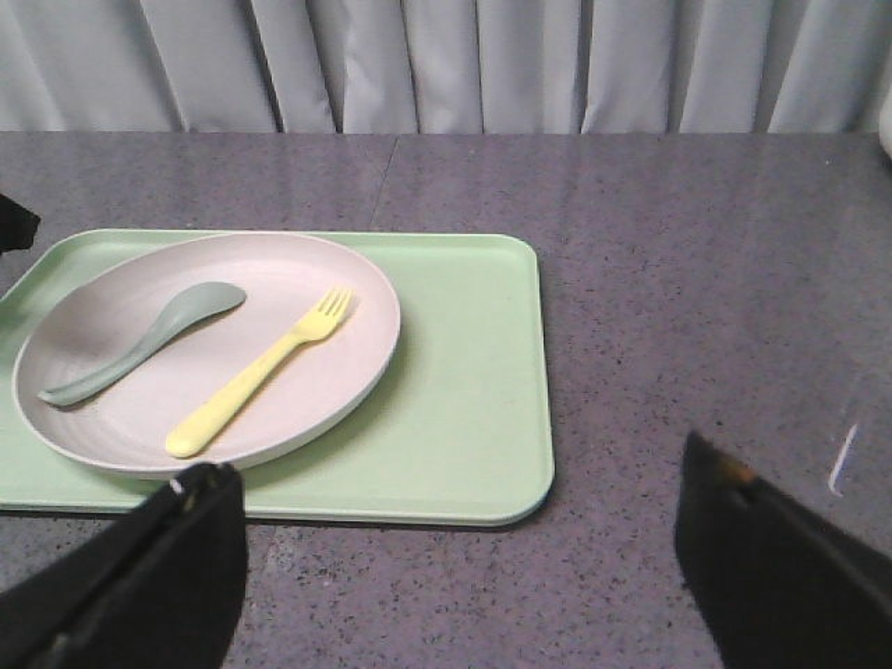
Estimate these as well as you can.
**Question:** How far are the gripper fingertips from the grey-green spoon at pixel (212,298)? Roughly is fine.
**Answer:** 39 centimetres

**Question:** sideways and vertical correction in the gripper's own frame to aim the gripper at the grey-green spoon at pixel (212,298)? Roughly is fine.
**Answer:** 16 centimetres left; 8 centimetres down

